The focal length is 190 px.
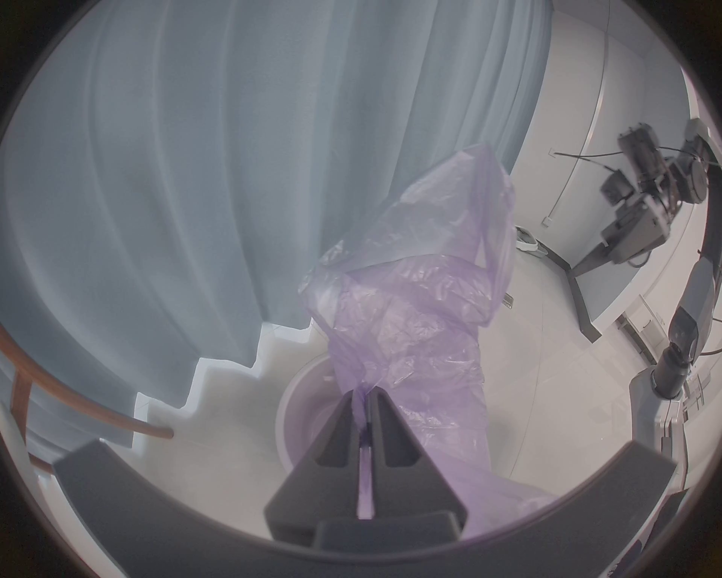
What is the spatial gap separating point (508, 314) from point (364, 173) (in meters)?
0.85

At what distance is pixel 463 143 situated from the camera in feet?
1.80

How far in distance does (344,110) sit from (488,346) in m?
0.81

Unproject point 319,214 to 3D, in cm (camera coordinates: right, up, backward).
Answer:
(-9.6, 16.9, -42.1)

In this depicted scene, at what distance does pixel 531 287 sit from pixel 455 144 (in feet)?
3.28

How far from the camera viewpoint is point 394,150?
1.087 feet

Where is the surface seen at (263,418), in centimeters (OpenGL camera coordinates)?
(-22.8, -30.1, -37.2)

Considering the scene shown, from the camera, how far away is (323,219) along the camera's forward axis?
1.440 feet

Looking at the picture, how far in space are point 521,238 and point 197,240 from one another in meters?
2.08

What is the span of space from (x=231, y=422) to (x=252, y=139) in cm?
55.1

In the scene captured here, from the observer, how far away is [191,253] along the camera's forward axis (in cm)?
18.9

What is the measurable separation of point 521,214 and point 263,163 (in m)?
2.20

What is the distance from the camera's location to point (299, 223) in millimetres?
293

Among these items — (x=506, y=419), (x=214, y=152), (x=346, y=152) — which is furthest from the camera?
(x=506, y=419)

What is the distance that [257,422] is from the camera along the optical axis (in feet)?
1.19

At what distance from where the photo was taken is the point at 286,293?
0.41m

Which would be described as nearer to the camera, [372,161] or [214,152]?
[214,152]

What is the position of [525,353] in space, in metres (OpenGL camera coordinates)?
(0.664, -0.262, -0.619)

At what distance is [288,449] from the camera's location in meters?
0.18

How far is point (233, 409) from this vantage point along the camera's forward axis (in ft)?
1.20

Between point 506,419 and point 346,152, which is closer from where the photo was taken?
point 346,152

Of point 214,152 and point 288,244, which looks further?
point 288,244

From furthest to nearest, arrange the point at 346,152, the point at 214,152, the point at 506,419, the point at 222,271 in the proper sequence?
the point at 506,419, the point at 346,152, the point at 222,271, the point at 214,152
